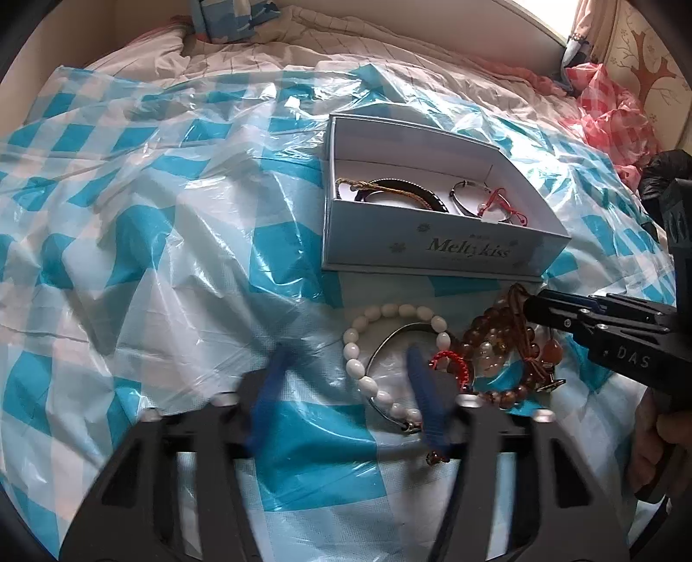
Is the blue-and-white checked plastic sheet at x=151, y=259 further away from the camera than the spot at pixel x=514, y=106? No.
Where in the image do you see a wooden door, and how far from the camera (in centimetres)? Not in the image.
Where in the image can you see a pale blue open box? x=440, y=253
